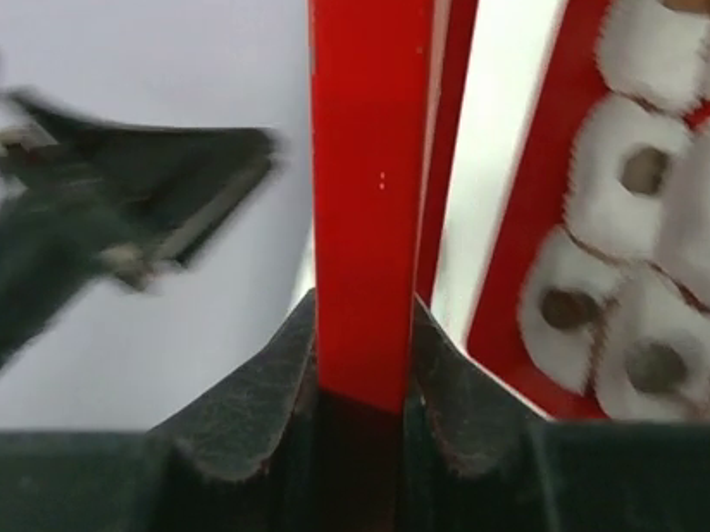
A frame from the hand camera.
the camera and the spot at (78, 150) more than 0.6 m apart?
A: Yes B: No
Answer: B
Give an estimate of the distance between the spot at (78, 150) and the spot at (676, 68).
A: 0.30 m B: 0.15 m
Answer: A
what is distance of the spot at (374, 169) to the camera
A: 0.08 m B: 0.02 m C: 0.04 m D: 0.15 m
Answer: A
